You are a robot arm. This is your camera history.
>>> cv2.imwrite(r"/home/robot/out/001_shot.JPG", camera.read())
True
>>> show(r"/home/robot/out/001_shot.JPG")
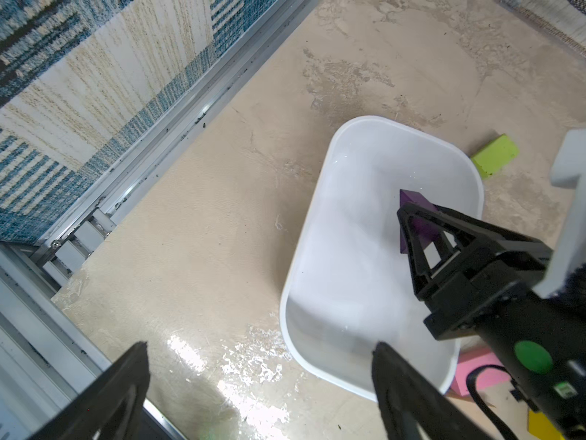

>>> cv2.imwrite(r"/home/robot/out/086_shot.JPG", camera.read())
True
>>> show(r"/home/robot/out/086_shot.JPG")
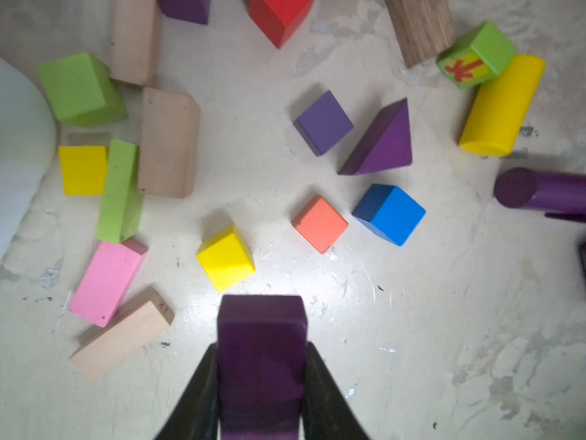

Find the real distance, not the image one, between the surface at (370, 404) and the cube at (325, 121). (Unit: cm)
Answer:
approximately 23.5 centimetres
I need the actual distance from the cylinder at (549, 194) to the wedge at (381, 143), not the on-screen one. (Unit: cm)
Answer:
approximately 13.3 centimetres
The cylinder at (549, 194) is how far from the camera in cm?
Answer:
approximately 20.2 centimetres
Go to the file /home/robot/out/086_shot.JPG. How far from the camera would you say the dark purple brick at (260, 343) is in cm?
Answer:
approximately 7.5 centimetres
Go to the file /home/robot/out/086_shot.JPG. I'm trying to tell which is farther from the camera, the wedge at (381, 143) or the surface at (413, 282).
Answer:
the surface at (413, 282)
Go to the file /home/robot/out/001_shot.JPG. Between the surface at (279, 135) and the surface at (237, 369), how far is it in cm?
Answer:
approximately 26.1 centimetres
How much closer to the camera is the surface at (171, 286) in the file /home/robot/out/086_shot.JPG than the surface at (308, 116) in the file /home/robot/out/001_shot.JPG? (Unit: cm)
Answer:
14.4 centimetres
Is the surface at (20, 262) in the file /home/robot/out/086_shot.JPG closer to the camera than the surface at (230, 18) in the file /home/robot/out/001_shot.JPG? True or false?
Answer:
true
